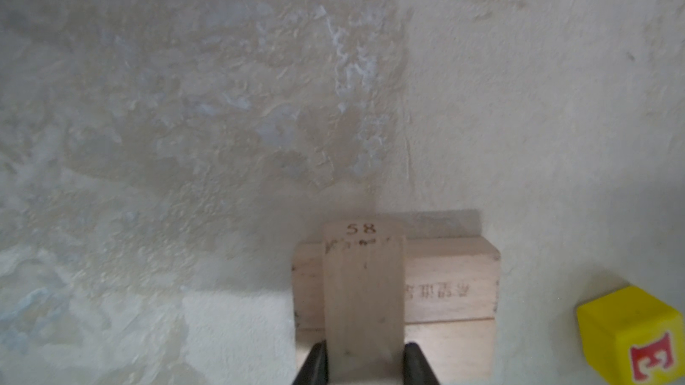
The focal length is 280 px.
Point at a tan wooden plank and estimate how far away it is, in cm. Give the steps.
Position in the image: (364, 245)
Edge pixels: (324, 325), (404, 325)
Apparent size = 404 - 324 = 80 px
Actual size ≈ 2.3 cm
Depth = focal length · actual size / apparent size = 280 · 2.3 / 80 = 8.1 cm
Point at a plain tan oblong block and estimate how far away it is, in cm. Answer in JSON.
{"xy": [457, 344], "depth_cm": 10.8}
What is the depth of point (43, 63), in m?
0.094
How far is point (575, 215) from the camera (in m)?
0.119
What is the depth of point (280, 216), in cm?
10.9
